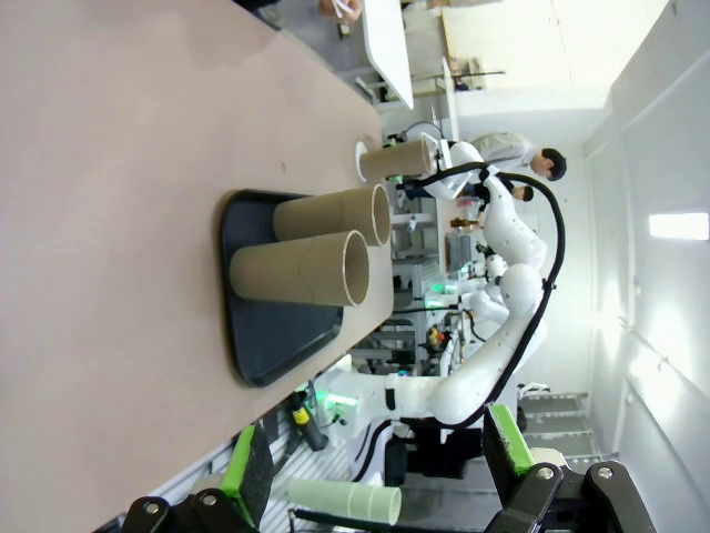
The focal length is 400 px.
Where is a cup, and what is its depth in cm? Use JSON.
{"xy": [324, 269], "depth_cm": 42.1}
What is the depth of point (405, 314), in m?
2.57
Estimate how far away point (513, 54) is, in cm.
346.1
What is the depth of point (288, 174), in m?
0.63
